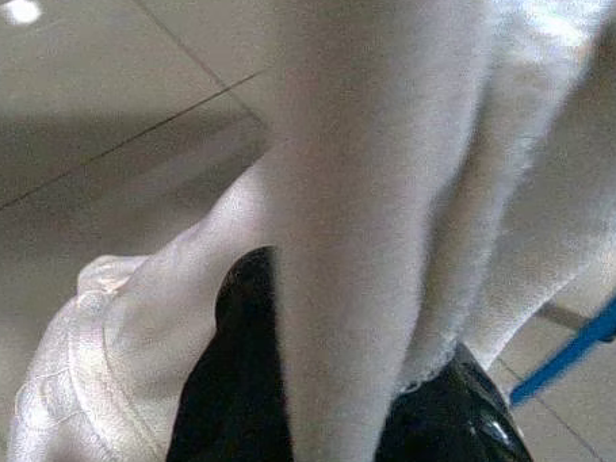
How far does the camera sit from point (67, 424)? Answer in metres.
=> Estimated at 0.110 m.
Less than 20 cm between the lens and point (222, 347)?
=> yes
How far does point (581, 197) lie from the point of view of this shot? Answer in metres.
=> 0.075 m, roughly.
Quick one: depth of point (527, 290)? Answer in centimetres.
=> About 8.5 cm.
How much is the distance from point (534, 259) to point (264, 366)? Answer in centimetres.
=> Roughly 4.4 cm in a straight line.
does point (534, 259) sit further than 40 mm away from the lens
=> yes
